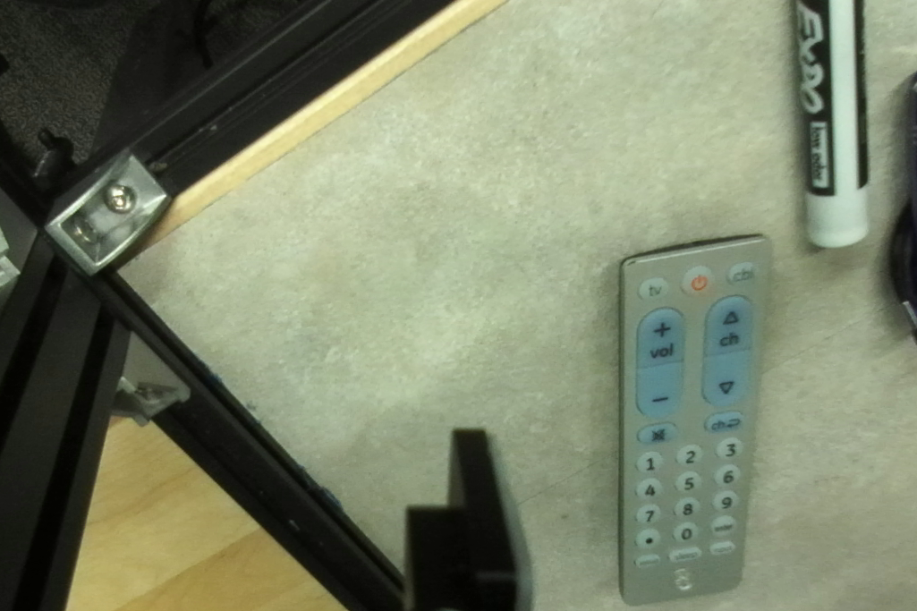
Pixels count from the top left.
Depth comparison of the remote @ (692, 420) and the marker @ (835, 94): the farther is the remote.
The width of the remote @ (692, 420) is 1.9 inches.
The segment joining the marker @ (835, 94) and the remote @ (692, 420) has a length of 4.4 inches.
